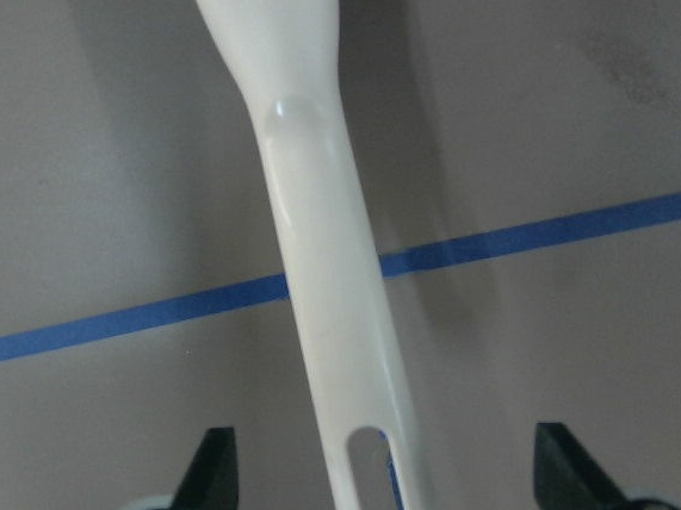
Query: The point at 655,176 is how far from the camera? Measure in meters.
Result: 0.193 m
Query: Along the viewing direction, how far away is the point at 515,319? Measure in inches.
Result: 8.2 in
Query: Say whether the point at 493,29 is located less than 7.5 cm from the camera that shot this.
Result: No
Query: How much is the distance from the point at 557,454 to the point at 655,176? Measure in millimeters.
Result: 112 mm
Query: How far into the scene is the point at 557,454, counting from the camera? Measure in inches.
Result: 5.2 in
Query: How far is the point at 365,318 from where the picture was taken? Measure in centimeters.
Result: 13.0 cm
